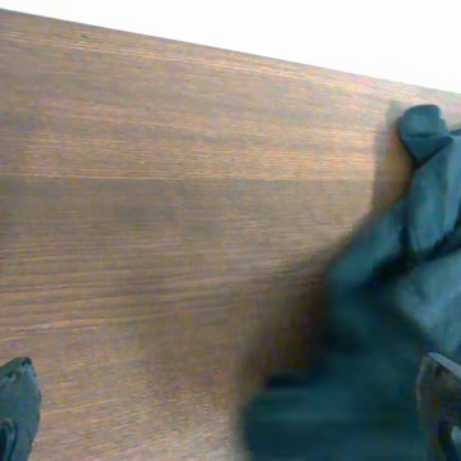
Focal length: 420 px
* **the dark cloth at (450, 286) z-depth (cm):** 38.2
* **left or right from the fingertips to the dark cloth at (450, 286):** right
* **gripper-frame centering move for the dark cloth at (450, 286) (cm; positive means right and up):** 20.3, -14.2
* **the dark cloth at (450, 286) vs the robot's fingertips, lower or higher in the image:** higher
